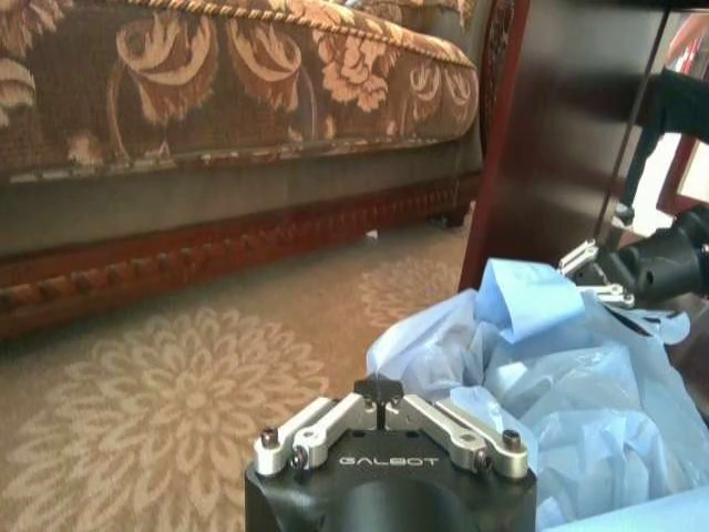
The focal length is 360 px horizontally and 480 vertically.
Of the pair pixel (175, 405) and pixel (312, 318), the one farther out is pixel (312, 318).
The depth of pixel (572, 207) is 103.4 cm.
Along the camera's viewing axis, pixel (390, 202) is 104.5 cm out.
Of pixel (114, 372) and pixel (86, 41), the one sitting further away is pixel (114, 372).
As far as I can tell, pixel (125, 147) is 48.0 cm from the camera.
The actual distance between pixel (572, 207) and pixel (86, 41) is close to 111.7 cm.
